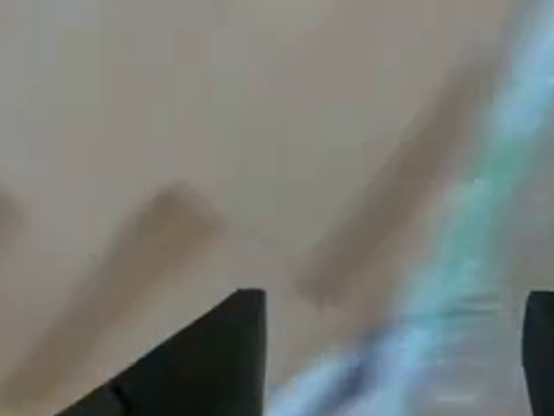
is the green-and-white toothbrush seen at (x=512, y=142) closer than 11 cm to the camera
no
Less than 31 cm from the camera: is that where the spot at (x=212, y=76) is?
yes
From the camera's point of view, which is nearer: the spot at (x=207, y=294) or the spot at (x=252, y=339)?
the spot at (x=252, y=339)
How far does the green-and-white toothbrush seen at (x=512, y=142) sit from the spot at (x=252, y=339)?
8.4 cm
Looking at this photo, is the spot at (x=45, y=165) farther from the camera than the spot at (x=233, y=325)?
yes
